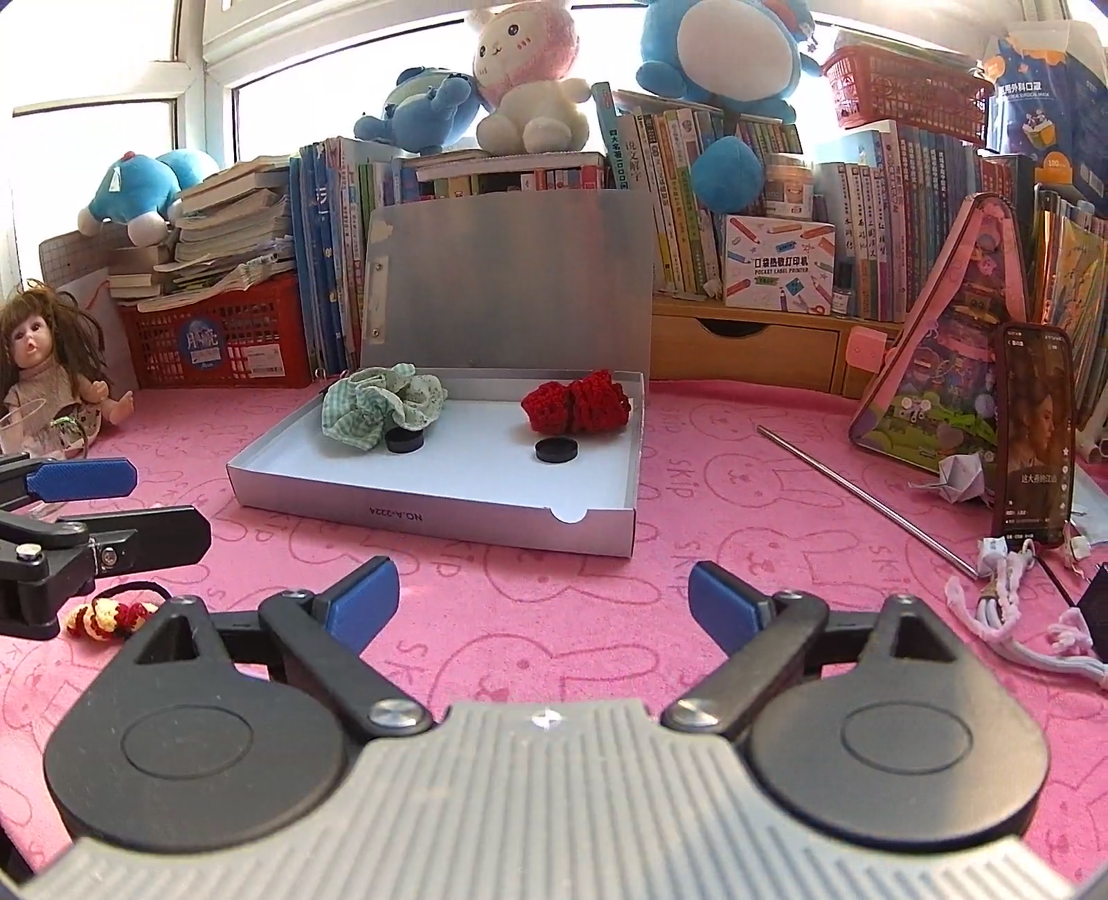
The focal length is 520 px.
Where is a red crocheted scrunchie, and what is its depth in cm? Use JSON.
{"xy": [579, 401], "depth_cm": 41.9}
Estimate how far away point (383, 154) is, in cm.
52.9
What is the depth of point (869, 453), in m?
0.394
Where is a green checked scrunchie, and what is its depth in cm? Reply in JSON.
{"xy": [378, 408], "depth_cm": 43.1}
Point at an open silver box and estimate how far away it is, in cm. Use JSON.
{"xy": [430, 513], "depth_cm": 30.5}
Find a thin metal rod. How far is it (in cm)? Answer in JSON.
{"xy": [866, 498], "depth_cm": 33.0}
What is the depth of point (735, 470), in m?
0.385
